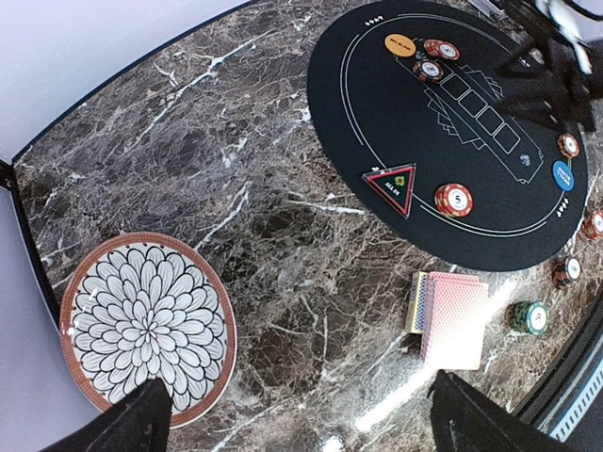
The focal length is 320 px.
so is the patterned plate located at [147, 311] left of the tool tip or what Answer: yes
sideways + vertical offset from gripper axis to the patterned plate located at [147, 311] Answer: left 16.0 cm; down 12.4 cm
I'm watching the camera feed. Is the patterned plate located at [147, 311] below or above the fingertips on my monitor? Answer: above
